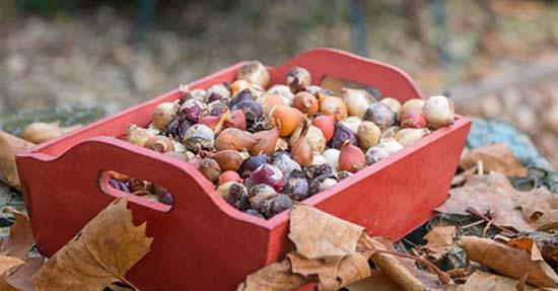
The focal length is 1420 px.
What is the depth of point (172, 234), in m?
1.202
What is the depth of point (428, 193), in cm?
136.6
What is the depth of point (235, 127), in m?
1.299
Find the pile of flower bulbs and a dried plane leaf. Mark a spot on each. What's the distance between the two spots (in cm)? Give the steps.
Pile of flower bulbs: pixel (285, 134), depth ≈ 132.1 cm
Dried plane leaf: pixel (488, 201), depth ≈ 143.2 cm
Gap in the image plane ≈ 21.6 cm
Depth gap = 143.2 - 132.1 = 11.1 cm
Straight-line distance = √(gap in the image plane² + depth gap²) = √(21.6² + 11.1²) = 24.3 cm
